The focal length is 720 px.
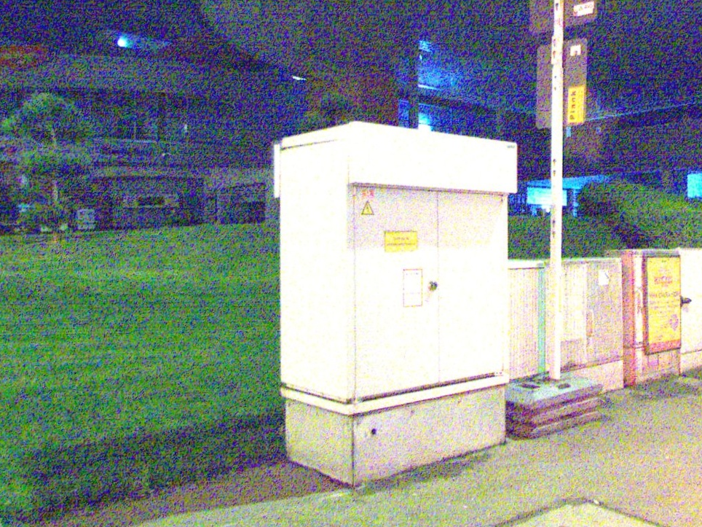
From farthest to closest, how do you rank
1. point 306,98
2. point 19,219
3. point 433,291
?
point 306,98 → point 19,219 → point 433,291

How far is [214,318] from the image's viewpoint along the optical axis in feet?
23.4

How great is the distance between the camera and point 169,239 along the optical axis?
40.1 feet

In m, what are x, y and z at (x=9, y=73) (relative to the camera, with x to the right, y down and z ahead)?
(-22.22, -12.10, 49.83)

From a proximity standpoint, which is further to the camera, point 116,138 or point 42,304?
point 116,138

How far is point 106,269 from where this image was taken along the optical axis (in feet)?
29.5

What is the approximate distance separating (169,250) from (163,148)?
1624 inches

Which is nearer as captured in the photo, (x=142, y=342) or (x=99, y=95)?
(x=142, y=342)

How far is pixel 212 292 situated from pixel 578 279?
4163mm

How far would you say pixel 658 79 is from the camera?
148 ft

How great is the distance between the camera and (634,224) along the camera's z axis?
13229 millimetres

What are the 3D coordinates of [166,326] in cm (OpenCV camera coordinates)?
(-161, 53, 665)

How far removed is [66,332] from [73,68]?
48.0 m

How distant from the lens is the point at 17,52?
49.5 meters

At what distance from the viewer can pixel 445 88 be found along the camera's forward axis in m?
49.3

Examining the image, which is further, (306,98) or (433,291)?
(306,98)

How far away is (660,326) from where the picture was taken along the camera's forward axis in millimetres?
6502

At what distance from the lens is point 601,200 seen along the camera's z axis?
16309mm

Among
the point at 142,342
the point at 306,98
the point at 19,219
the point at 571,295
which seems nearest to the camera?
the point at 571,295

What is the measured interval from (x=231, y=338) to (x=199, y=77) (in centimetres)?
4754

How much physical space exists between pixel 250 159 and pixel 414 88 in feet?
43.0

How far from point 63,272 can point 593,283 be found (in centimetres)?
555

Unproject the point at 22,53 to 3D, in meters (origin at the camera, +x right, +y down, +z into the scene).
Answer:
(-21.28, -13.27, 49.42)
